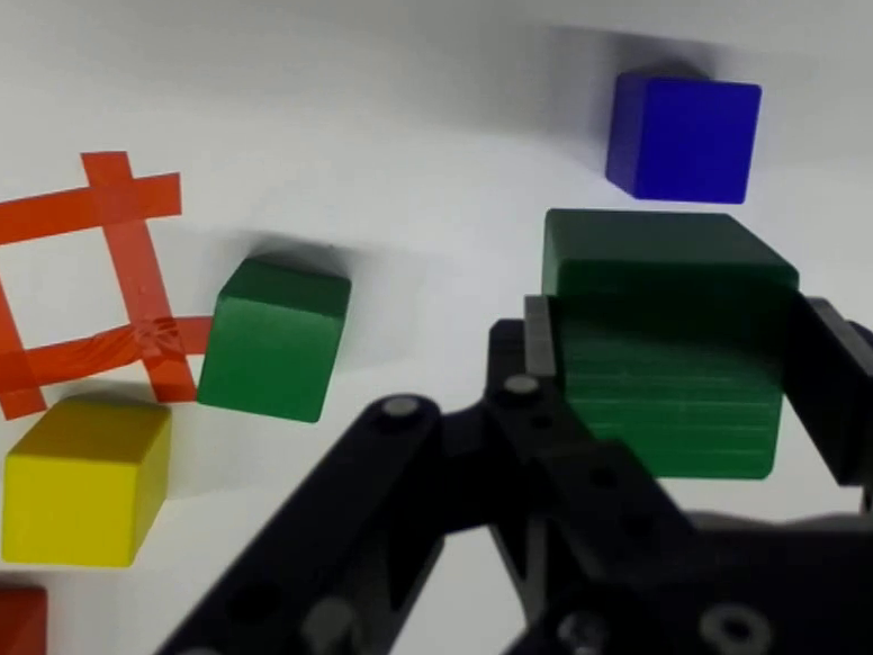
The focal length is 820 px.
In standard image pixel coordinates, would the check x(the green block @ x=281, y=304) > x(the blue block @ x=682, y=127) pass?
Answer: no
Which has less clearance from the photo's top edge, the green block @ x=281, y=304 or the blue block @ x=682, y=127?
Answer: the blue block
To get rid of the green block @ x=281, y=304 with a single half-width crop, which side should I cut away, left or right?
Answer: left
